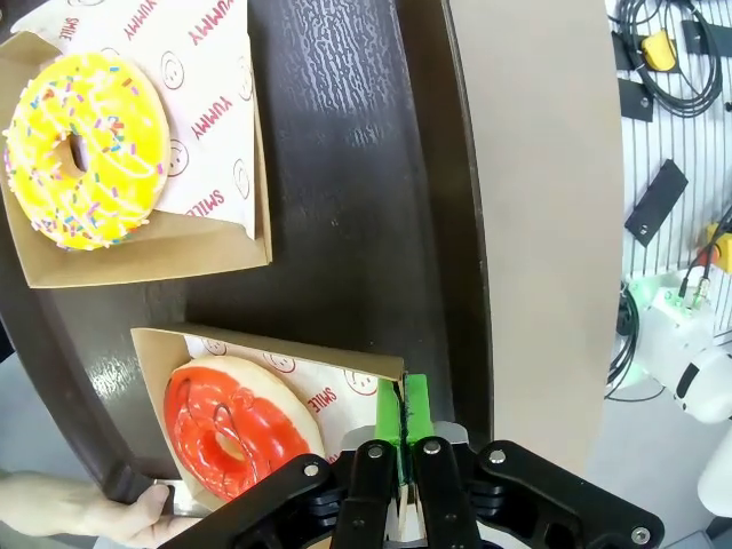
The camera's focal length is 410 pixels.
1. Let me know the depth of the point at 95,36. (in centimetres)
14.7cm, roughly.
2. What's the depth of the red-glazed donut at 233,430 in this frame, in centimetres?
The depth is 17.0cm.
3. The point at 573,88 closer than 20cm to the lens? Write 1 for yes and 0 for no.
0
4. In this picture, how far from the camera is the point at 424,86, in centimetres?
Approximately 17.3cm.
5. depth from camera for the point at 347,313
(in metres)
It's roughly 0.222m from the lens.
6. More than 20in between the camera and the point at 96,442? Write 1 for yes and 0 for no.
0
